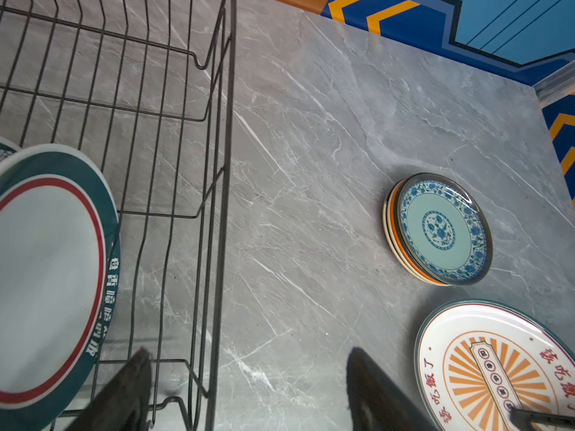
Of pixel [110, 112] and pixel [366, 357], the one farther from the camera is pixel [110, 112].
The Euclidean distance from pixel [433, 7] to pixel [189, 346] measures 67 cm.
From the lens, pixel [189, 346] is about 28 cm away.
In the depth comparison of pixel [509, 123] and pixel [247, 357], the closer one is pixel [247, 357].
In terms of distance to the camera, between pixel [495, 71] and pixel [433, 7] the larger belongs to pixel [495, 71].
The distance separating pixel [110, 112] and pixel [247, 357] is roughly 31 cm.
